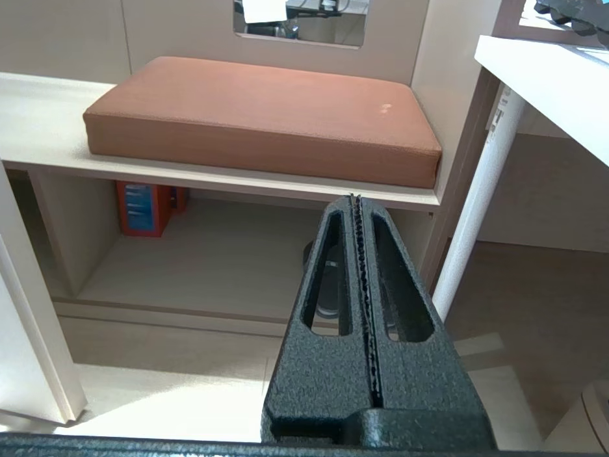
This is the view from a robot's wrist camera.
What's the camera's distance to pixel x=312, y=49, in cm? Close to 113.6 centimeters.
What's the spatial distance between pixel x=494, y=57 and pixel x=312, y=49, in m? Somewhere around 0.653 meters.
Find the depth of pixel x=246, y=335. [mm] The camera is 1043 millimeters from pixel x=246, y=335.
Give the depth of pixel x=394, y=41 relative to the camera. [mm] Roughly 1119 millimeters from the viewpoint.
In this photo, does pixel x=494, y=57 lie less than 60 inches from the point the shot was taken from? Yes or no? Yes.
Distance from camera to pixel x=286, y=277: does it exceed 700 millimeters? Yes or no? Yes.
